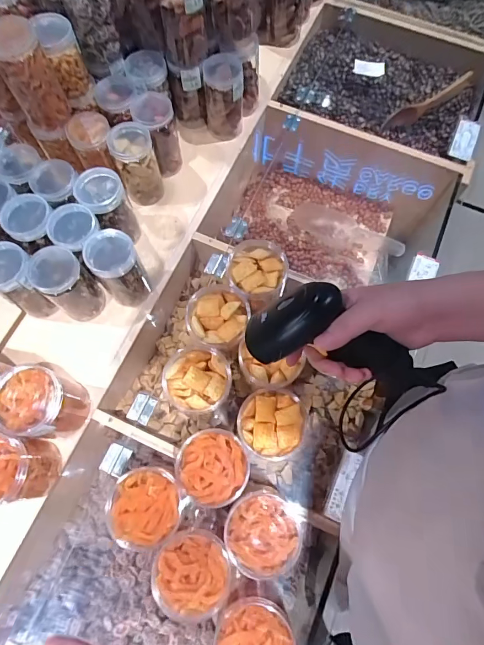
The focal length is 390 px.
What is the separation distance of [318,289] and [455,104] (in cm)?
77.4

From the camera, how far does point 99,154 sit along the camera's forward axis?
618 millimetres

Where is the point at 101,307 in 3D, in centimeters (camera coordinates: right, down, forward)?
(-22.6, -2.4, 62.7)

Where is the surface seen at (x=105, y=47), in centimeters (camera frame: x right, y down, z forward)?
(-21.3, -43.0, 61.1)

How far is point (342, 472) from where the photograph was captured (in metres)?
0.54

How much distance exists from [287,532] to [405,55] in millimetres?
1020

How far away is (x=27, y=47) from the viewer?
1.619 ft

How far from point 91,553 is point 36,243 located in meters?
0.49

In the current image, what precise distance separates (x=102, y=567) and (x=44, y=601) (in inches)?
3.41

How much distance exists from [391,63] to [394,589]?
1026 millimetres

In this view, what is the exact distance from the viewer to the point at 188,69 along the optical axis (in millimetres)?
635

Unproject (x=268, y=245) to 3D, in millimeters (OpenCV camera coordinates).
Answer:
(37, -108, 552)

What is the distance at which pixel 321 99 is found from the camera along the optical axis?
2.683 feet

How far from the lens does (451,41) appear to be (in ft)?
2.89

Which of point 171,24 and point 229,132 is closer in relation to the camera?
point 171,24

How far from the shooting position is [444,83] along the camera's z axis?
0.86m

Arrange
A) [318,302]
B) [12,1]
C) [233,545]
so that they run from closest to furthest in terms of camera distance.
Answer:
[318,302] < [233,545] < [12,1]

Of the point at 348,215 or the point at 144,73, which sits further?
the point at 348,215

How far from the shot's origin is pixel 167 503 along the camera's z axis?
444 millimetres

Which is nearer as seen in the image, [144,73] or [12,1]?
[12,1]

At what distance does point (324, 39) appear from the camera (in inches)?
35.27

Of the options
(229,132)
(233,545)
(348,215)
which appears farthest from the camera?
(348,215)

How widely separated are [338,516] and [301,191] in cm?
66.5
